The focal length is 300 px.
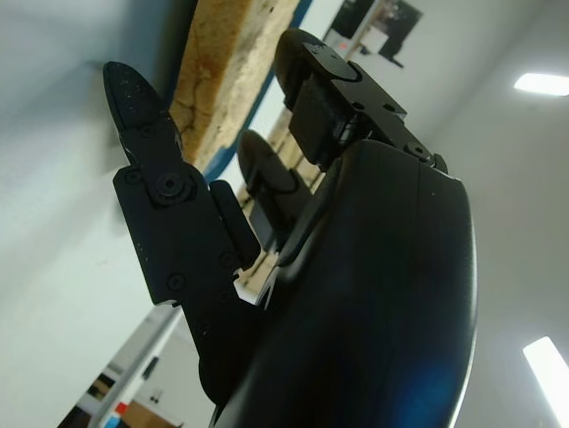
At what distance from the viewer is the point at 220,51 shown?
10.5cm

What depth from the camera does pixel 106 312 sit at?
0.273m

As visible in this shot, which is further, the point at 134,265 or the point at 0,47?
the point at 134,265

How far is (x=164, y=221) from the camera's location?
73 millimetres

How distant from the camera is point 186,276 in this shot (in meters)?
0.071

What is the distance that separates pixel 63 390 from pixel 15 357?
188 mm

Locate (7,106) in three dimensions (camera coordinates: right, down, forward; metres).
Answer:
(-0.069, -0.027, 0.068)

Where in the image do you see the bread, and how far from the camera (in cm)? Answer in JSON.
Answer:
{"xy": [230, 49], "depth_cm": 10.4}

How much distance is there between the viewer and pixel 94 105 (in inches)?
3.79

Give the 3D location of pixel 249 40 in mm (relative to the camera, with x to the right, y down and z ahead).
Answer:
(-14, -70, 119)

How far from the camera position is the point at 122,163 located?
0.450 ft

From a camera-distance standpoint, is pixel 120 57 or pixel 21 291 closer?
pixel 120 57

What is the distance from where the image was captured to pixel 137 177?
75 millimetres

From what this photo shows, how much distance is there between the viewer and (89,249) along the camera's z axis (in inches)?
6.37

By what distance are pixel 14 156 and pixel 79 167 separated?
0.030m

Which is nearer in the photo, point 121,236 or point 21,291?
point 21,291

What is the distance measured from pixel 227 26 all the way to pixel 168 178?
6.1cm

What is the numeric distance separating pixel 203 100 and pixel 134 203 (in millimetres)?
61
